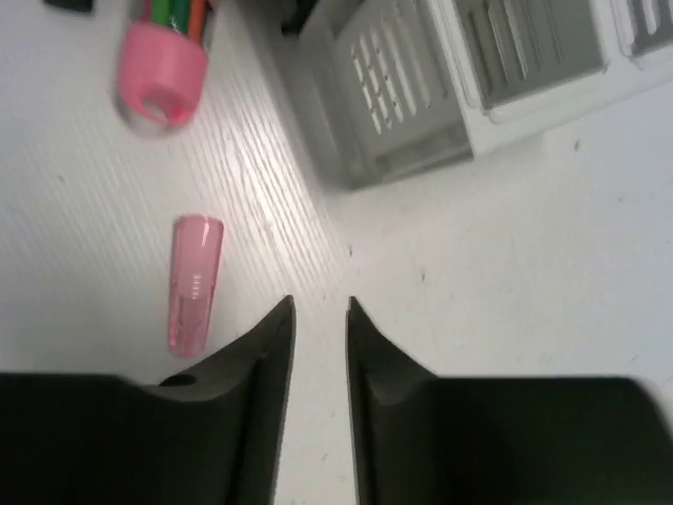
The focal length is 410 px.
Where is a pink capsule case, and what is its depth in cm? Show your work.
Location: (162, 63)
Opposite edges: (141, 116), (177, 33)
Size in pixels = sqrt((177 - 141)^2 + (116 - 33)^2) = 90 px
Physical size ≈ 4.6 cm
Distance from the camera = focal length * physical size / size in pixels = 410 * 4.6 / 90 = 21.0 cm
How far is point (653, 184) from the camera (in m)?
0.392
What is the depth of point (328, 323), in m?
0.285
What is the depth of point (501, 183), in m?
0.330
